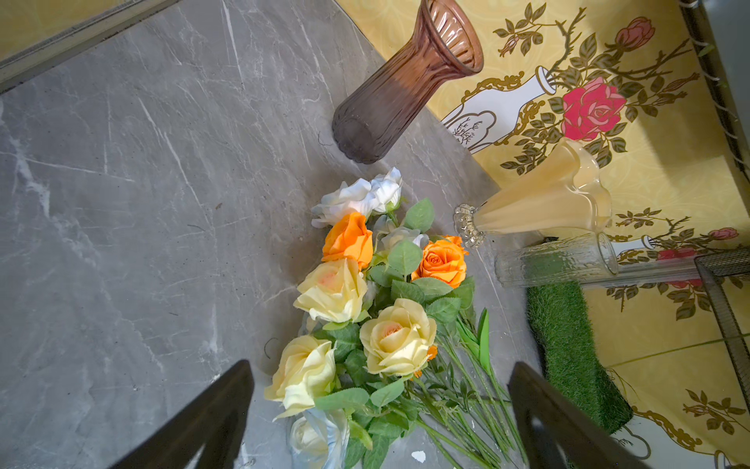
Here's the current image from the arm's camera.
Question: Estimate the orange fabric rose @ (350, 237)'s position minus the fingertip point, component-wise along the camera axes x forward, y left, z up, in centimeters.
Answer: (20.9, 3.1, 4.0)

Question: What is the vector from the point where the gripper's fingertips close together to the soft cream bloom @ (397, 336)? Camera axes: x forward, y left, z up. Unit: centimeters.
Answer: (17.0, -2.0, -5.3)

